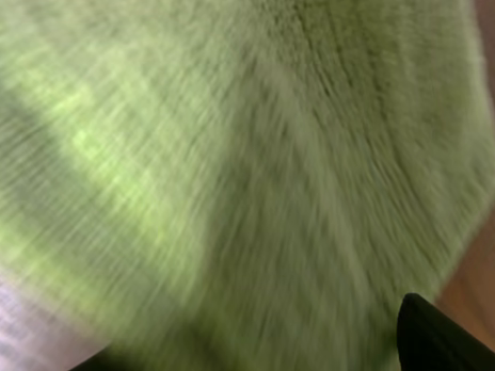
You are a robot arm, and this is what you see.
> Which way to the cloth at [228, 160] from the tool tip, left or right? Reply in plain English.
To center on the cloth at [228, 160], the arm must translate left.
> The cloth at [228, 160]: how far in front of the fingers, along the direction the hand points? I need it in cm. Reply in plain English.
Moving straight along its axis, the tool tip reaches the level of the cloth at [228, 160] after 4.3 cm.
> How far above or below the gripper's pointing line does the cloth at [228, 160] sit in the in-hand camera? I need it in cm. Reply in plain English.
To line the gripper up with the cloth at [228, 160] in its own frame, it must move 2.7 cm up.
